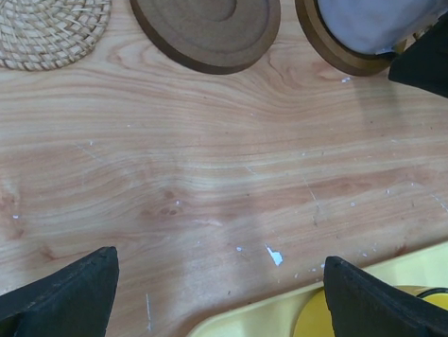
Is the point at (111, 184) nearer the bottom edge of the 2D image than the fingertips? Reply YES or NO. NO.
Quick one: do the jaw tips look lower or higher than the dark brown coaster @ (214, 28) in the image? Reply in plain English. The jaw tips are lower in the image.
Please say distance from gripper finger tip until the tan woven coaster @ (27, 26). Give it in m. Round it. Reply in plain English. Straight-line range from the fingertips to the tan woven coaster @ (27, 26): 0.18 metres.
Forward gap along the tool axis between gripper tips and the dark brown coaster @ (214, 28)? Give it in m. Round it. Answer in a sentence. The remaining forward travel before the fingers are even with the dark brown coaster @ (214, 28) is 0.18 metres.
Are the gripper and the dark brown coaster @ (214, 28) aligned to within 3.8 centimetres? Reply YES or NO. YES
